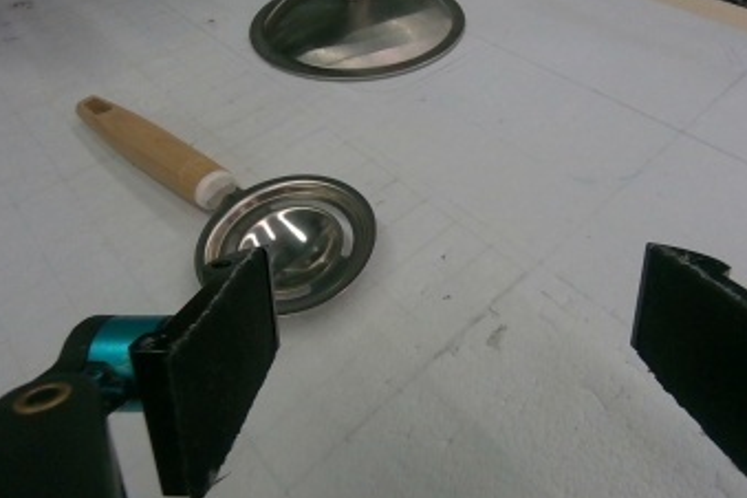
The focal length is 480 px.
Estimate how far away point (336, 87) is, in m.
0.284
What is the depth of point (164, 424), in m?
0.064
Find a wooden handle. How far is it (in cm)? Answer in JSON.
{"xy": [183, 170], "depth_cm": 21.1}
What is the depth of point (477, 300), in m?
0.188
